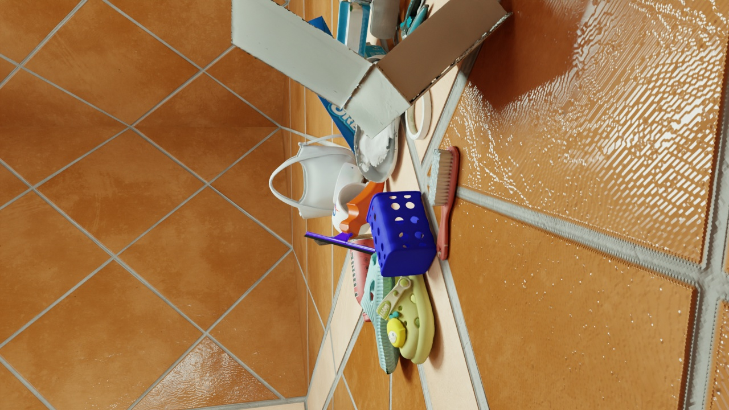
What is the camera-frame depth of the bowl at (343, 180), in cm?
125.2
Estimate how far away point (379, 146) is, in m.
0.937
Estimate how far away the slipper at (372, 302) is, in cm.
97.8
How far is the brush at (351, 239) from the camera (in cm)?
110.8
